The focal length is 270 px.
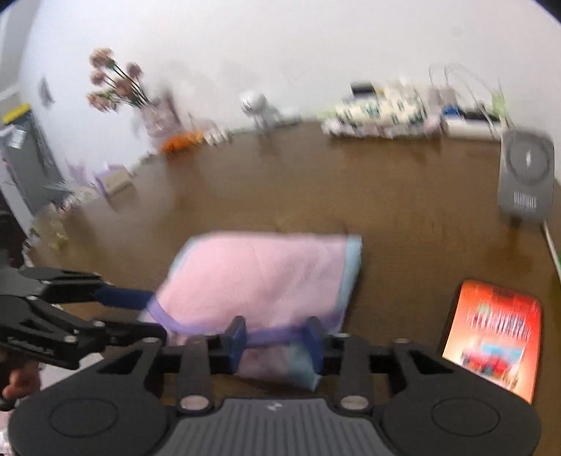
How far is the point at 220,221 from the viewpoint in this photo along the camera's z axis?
0.34 meters

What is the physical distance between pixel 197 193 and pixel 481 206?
0.43m

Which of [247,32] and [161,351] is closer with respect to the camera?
[161,351]

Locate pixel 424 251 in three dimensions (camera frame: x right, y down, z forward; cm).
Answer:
(12.3, 1.7, 21.1)

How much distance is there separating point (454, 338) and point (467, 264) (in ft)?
0.27

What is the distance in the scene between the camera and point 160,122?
3.114 feet

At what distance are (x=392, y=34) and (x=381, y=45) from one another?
0.152 feet

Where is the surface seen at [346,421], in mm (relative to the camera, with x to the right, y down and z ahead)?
(14, 39, 44)

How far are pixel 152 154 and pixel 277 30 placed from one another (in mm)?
716

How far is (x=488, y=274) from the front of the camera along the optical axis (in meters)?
0.17

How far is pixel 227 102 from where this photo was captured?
2.857 feet

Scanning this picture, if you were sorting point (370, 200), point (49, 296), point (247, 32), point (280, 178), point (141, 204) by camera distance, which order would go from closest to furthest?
point (49, 296), point (370, 200), point (280, 178), point (141, 204), point (247, 32)

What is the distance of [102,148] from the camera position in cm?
146.2

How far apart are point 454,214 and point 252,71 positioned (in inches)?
29.69

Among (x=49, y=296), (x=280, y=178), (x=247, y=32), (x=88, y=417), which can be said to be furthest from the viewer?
(x=247, y=32)

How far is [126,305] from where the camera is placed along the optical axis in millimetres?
214

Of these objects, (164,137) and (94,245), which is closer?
(94,245)

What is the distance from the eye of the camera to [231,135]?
841mm

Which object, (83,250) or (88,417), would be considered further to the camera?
(83,250)

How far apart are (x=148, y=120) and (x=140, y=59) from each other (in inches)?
12.42

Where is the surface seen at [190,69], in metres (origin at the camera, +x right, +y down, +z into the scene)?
(-0.321, -0.592, 0.843)

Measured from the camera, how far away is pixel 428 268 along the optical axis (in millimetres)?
194

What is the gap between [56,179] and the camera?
213.9 cm
